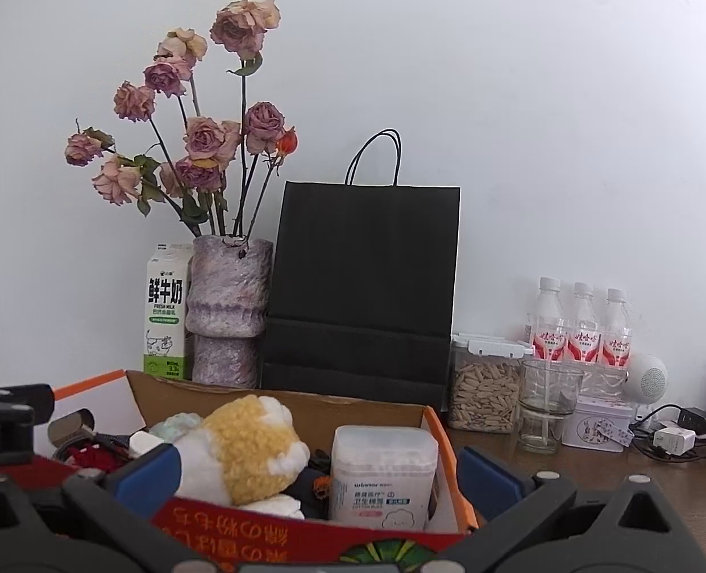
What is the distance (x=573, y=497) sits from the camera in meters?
0.075

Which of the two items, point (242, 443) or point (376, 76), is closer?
point (242, 443)

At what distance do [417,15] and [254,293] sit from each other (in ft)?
1.954

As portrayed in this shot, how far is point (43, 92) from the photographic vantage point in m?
0.818

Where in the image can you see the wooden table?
(603, 482)

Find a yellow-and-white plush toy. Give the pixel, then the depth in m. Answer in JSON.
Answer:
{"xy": [251, 442], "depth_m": 0.208}

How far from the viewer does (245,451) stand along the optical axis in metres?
0.204

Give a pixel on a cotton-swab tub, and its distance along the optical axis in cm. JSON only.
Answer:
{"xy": [385, 475], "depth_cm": 23.7}

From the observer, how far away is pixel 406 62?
0.675 m

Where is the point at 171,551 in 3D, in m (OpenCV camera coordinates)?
(-0.028, 0.041, 0.053)

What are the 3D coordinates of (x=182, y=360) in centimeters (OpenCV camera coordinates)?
(-27.2, 11.3, 62.8)

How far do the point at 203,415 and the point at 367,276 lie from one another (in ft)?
0.919

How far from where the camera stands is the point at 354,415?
0.389 meters

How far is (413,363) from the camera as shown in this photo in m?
0.546

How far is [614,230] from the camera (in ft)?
2.014

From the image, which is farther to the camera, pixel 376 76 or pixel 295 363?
pixel 376 76

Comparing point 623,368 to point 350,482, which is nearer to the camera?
point 350,482

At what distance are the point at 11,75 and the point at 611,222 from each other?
1.572 meters

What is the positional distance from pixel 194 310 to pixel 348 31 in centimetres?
57.4

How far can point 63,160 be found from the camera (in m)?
0.793
